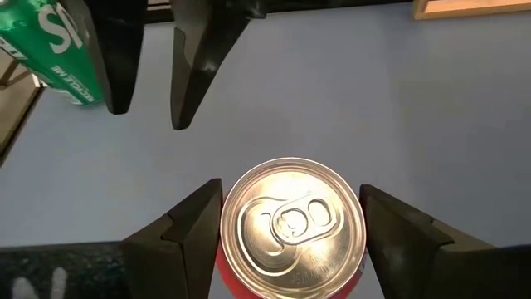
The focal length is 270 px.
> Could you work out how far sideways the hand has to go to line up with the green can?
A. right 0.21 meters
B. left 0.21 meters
B
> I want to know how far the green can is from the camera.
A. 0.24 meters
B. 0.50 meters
A
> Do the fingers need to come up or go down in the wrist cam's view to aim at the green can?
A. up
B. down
A
